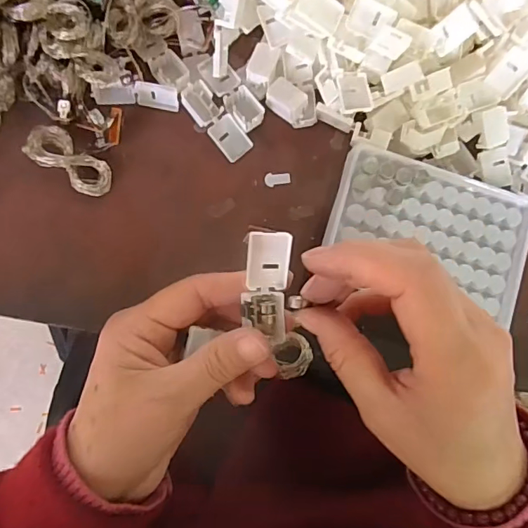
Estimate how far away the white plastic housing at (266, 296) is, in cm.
22.1
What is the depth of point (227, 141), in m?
0.318
